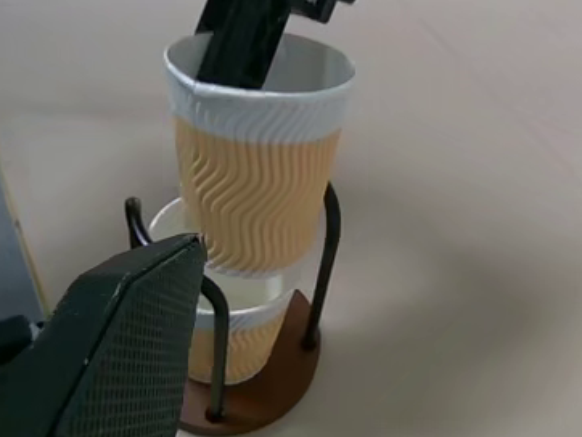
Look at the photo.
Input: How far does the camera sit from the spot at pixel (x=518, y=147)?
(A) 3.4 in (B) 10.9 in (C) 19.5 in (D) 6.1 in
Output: (C)
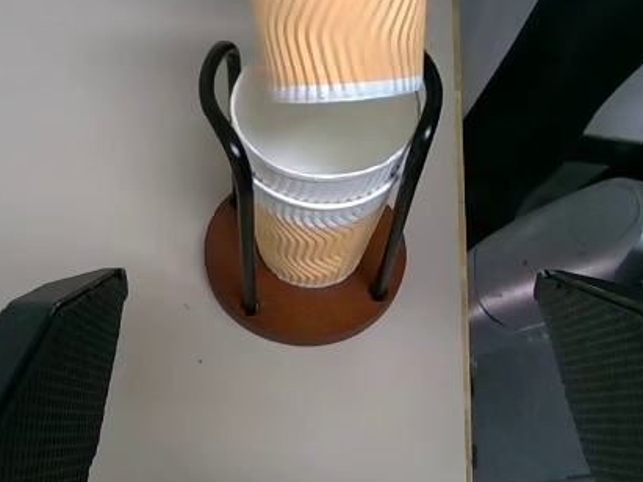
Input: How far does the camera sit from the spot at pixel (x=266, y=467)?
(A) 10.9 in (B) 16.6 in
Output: (A)
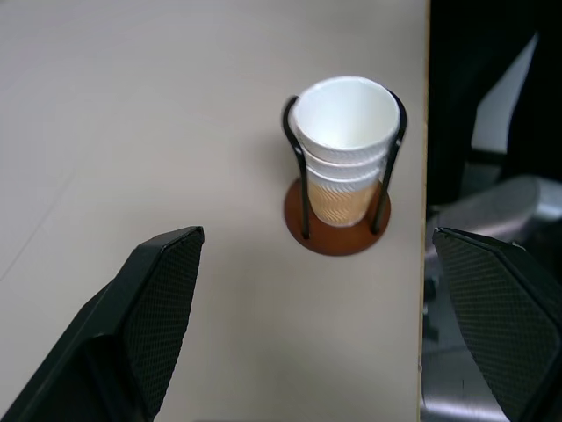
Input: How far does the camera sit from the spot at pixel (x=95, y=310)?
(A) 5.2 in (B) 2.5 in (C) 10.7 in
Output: (B)
